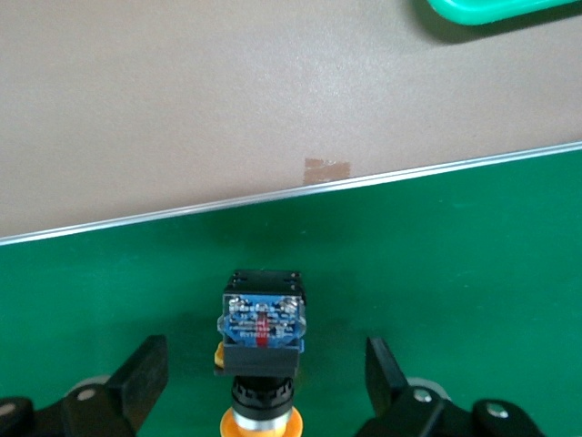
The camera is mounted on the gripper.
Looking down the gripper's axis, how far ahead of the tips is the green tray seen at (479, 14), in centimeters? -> Estimated 3.8 cm.
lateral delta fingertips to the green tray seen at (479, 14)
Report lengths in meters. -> Roughly 0.109 m to the right.
